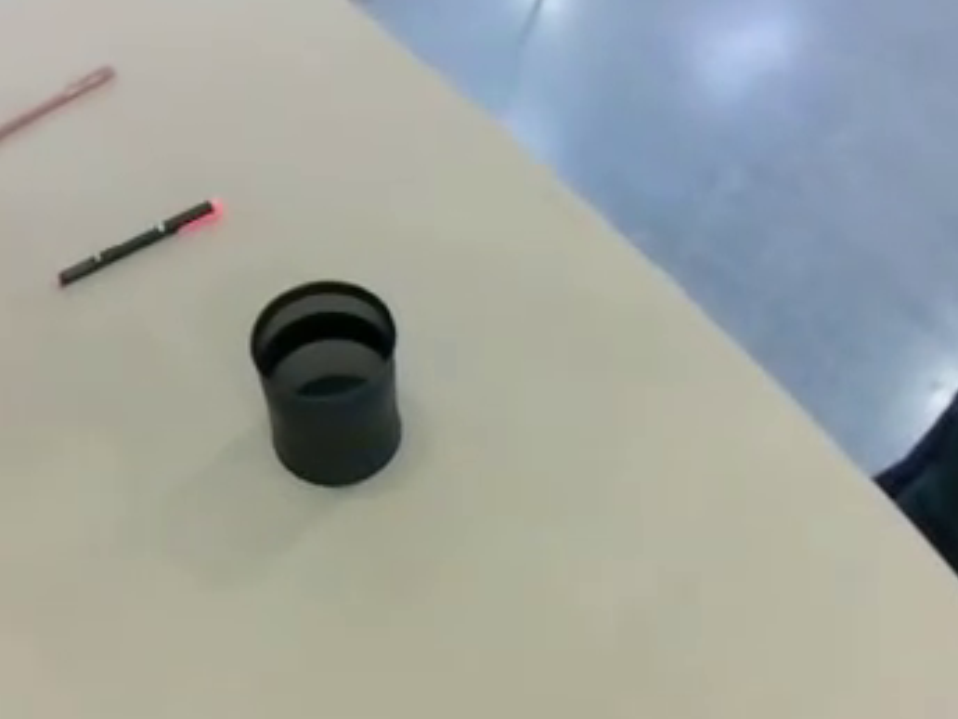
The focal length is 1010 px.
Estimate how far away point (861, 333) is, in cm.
178.0
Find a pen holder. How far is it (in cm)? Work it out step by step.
Location: (324, 338)
Edge pixels: (319, 282), (331, 485)
Span in the image = √((331 − 319)² + (485 − 282)²) = 203 px
Physical span ≈ 12.2 cm
Depth = focal length × physical span / span in the image = 1010 × 12.2 / 203 = 60.7 cm
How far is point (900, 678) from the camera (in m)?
0.535
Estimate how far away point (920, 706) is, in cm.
52.5
